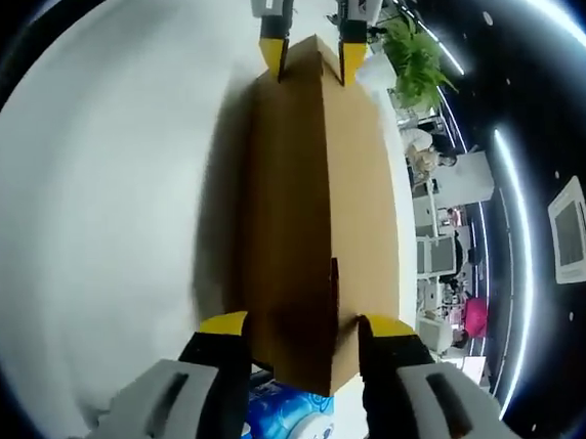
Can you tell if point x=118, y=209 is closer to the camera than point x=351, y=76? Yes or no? yes
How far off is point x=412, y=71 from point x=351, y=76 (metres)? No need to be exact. 0.54
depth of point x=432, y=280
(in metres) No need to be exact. 2.32
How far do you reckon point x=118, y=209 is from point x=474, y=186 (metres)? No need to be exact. 5.00
